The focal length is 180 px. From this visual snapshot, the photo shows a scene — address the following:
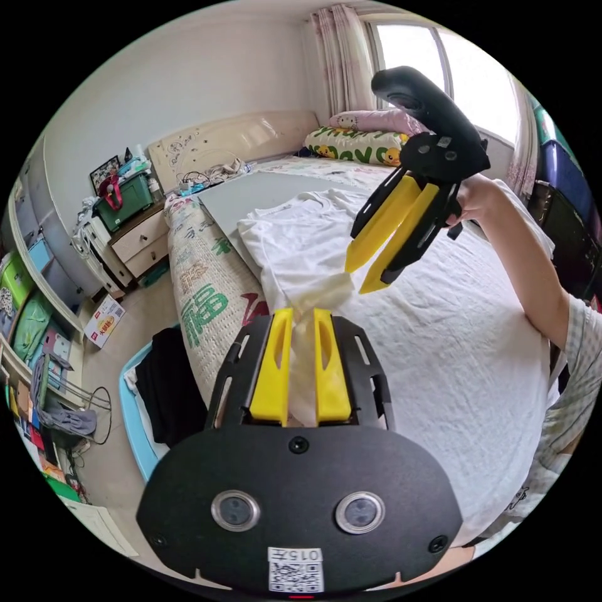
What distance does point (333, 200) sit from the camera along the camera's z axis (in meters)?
0.576

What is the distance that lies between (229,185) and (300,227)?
1142 millimetres

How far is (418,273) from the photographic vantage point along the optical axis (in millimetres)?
303

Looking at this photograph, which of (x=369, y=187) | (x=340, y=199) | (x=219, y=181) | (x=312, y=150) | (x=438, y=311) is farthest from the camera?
(x=312, y=150)

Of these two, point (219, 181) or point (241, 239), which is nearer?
point (241, 239)

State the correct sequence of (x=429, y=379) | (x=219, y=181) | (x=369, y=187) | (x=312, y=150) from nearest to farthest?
(x=429, y=379), (x=369, y=187), (x=219, y=181), (x=312, y=150)

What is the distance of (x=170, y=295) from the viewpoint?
4.623 ft

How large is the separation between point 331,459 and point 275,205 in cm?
73.9

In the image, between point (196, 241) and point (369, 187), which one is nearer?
point (196, 241)

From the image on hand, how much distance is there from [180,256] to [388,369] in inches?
28.83

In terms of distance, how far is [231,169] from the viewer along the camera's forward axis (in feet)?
4.828

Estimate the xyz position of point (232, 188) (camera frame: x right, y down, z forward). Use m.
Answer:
(-0.489, -0.835, 1.019)

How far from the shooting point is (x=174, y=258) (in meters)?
0.586

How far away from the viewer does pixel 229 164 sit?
1.542m

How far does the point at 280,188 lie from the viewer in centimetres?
79.6

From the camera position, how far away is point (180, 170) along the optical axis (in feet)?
4.747

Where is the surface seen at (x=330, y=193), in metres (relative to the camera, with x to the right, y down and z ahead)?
(0.109, -0.445, 0.602)

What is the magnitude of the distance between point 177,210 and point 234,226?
3.207ft

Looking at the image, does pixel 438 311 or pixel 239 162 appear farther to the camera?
pixel 239 162

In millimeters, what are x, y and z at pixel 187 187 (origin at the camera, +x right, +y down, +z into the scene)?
(-1165, -1206, 1304)

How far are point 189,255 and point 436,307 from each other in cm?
71.0

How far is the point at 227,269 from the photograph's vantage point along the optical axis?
42.9 centimetres

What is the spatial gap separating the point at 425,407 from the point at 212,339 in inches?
13.75
